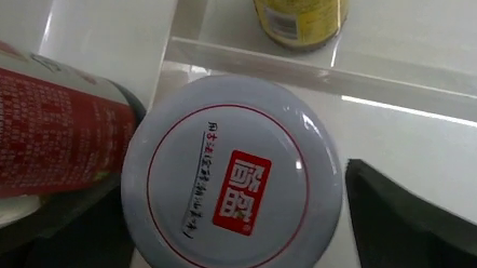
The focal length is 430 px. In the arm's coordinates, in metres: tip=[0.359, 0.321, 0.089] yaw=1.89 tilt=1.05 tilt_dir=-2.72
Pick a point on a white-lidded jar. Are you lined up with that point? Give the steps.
White-lidded jar: at (233, 179)
Where the gripper would land, going straight down: (244, 171)
Offset right in the picture ~ 0.005 m, ignoring height (the point only appears left of the landing spot because of the viewpoint)
Offset up in the picture ~ -0.004 m
Picture right, in the arm's axes = (cos(yaw), sin(yaw)) = (cos(1.89), sin(1.89)) = (-0.314, 0.949)
Picture up, in the arm's axes = (-sin(yaw), cos(yaw)) = (-0.949, -0.314)
Move = offset right * picture right + offset up * picture up = 0.005 * (-0.314, 0.949) + (-0.004) * (-0.949, -0.314) = (0.002, 0.006) m
Target = tip + move = (0.359, 0.321) + (0.002, 0.006) = (0.361, 0.327) m
Distance to move = sqrt(0.002**2 + 0.006**2) = 0.006 m
Lined up (within 0.02 m)? 0.006 < 0.02, so yes
